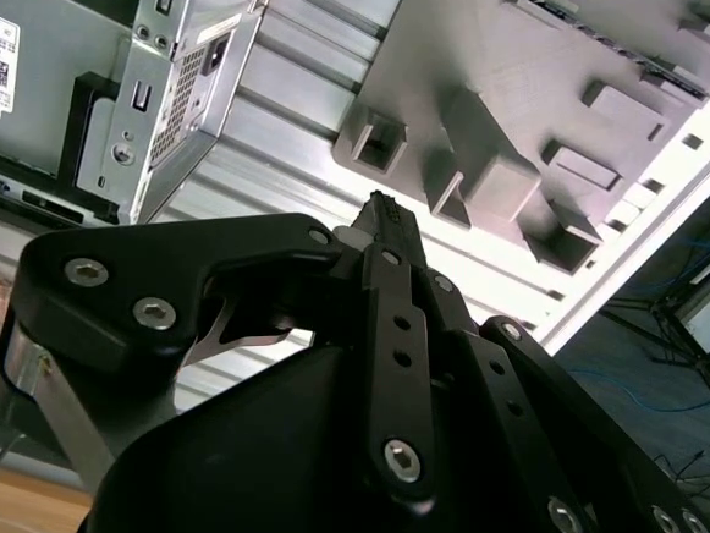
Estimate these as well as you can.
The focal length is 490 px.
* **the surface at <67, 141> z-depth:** 7.6 inches
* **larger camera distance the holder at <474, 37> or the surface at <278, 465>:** The holder at <474, 37>
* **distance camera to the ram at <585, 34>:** 12.2 inches
